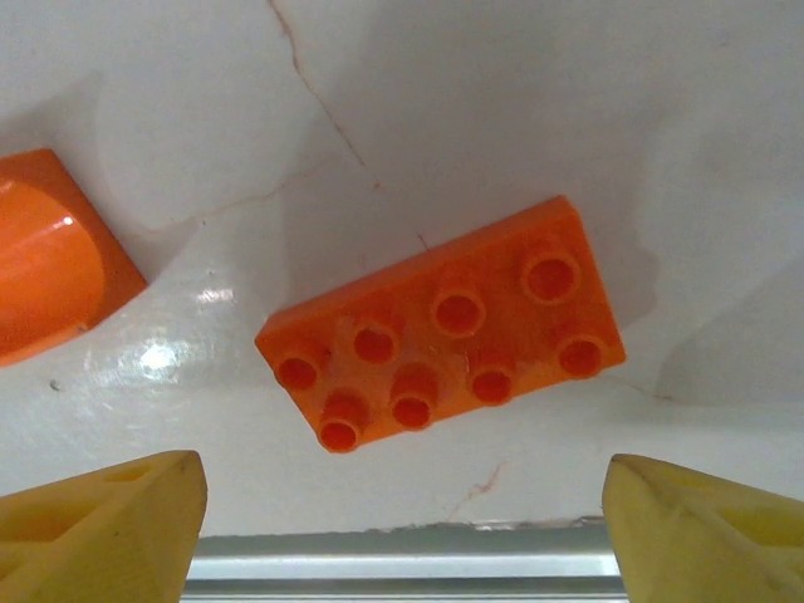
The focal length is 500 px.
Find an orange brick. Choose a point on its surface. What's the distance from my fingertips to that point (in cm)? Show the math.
Where the fingertips would meet: pixel (406, 478), depth ≈ 9.4 cm
Orange brick: pixel (493, 317), depth ≈ 8.6 cm
Forward = object depth - fingertip depth = 8.6 - 9.4 = -0.8 cm
Right of the fingertips ≈ 1.5 cm
Down from the fingertips ≈ -3.1 cm
Distance = √(forward² + right² + down²) = √((-0.8)² + 1.5² + (-3.1)²) = 3.5 cm
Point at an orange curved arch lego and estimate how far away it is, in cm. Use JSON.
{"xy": [68, 275], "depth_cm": 9.1}
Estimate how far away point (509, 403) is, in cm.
10.7
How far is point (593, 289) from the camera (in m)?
0.08
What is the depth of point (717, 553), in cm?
6.3
